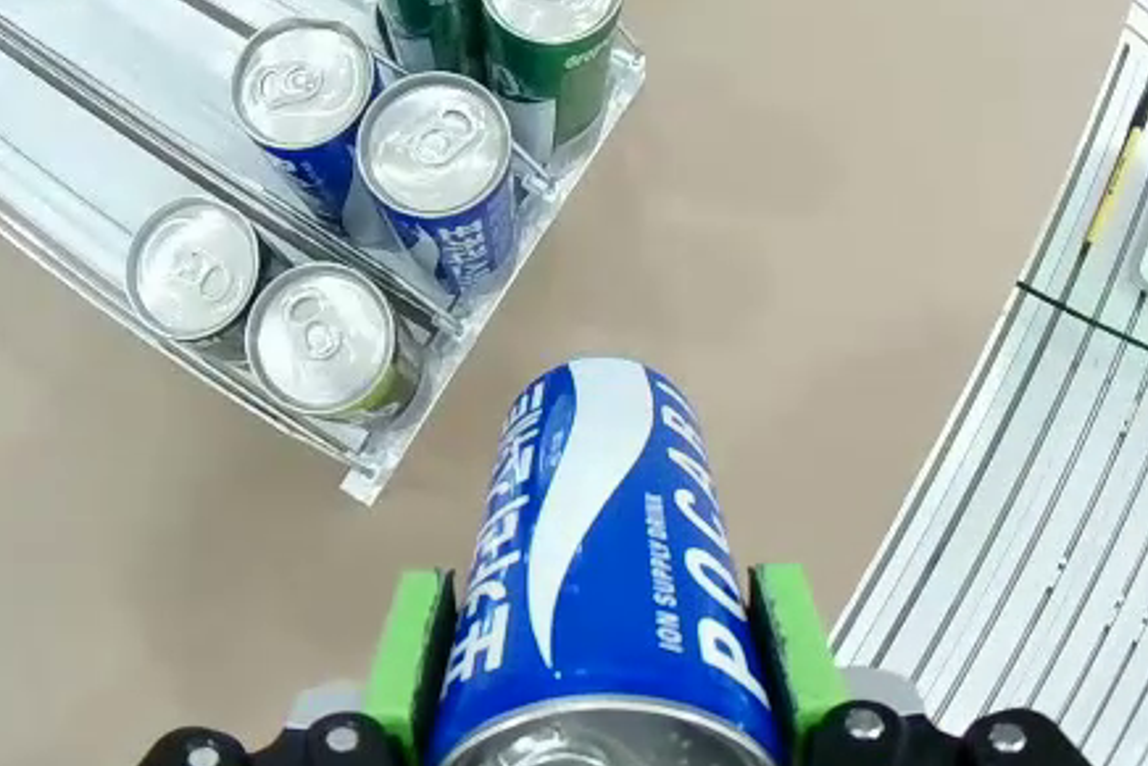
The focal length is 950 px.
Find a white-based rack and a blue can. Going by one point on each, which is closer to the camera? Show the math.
White-based rack: at (51, 25), depth ≈ 44.7 cm
Blue can: at (604, 522), depth ≈ 14.0 cm
Comparison: 14.0 < 44.7
Closer to the camera: blue can
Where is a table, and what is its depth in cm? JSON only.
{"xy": [867, 75], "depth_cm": 48.2}
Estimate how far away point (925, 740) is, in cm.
10.3
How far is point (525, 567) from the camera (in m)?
0.134
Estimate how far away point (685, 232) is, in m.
0.459
